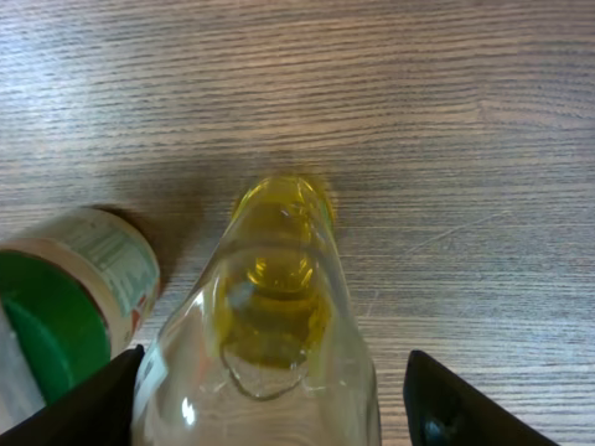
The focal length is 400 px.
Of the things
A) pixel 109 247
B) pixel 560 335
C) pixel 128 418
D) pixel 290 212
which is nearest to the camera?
pixel 128 418

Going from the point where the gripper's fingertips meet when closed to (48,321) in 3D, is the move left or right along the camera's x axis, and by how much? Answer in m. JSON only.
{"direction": "left", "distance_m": 0.068}

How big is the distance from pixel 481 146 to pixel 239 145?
4.15 inches

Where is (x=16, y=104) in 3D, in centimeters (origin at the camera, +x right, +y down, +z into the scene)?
(-12.8, -5.4, 17.4)

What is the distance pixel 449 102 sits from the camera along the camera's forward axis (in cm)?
17.3

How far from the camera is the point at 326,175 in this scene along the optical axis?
183mm

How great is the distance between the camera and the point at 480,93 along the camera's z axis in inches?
6.75

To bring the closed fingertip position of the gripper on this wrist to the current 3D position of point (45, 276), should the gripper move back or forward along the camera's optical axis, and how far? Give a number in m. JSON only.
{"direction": "forward", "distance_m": 0.030}

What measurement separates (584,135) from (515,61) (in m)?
0.045

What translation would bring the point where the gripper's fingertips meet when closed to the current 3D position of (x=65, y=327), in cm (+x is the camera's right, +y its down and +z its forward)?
(-6.6, -0.2, 2.5)

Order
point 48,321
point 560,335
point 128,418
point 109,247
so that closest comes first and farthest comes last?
point 128,418, point 48,321, point 109,247, point 560,335

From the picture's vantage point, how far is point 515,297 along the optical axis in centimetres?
20.0

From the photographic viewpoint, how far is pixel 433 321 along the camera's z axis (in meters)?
0.204

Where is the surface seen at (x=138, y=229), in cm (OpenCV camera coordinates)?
(-7.8, 0.3, 19.1)

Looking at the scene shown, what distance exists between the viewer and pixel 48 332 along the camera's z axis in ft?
0.372

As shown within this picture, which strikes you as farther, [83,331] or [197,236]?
[197,236]

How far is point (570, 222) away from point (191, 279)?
0.589ft

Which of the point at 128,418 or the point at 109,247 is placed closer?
the point at 128,418

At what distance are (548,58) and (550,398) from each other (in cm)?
16.9

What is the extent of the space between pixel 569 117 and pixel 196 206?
16.7 cm

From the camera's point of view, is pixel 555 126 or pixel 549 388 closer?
pixel 555 126

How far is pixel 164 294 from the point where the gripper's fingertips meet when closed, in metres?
0.124

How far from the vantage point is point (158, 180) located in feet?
0.603

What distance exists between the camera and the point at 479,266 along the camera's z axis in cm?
19.5

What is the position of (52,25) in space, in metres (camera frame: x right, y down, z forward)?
(-0.105, -0.085, 0.164)

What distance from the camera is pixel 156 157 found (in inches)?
7.12

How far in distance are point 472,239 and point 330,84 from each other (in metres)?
0.097
